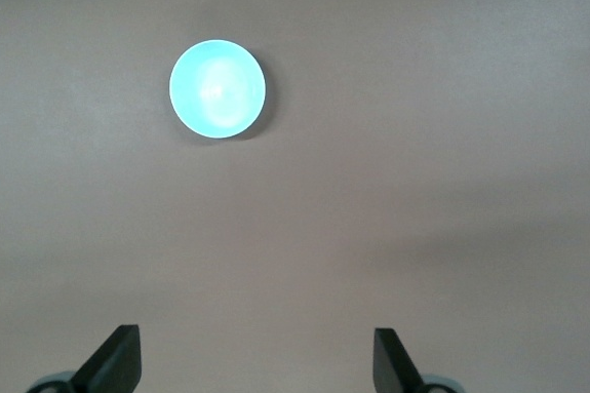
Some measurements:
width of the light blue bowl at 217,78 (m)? 0.122 metres
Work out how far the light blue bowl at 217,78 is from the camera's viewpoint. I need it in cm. 52.6 centimetres
